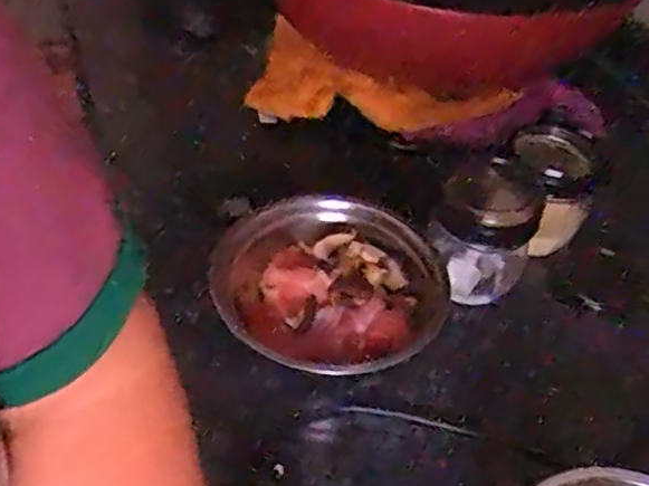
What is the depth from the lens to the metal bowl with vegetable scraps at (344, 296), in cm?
52.3
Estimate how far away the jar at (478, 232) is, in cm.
55.1
